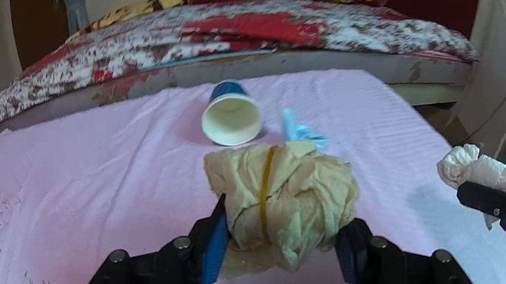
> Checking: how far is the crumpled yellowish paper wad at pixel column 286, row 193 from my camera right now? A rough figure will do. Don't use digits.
nine centimetres
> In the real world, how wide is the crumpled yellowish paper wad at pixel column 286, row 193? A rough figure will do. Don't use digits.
six centimetres
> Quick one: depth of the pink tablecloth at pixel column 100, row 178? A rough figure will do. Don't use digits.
twenty-three centimetres
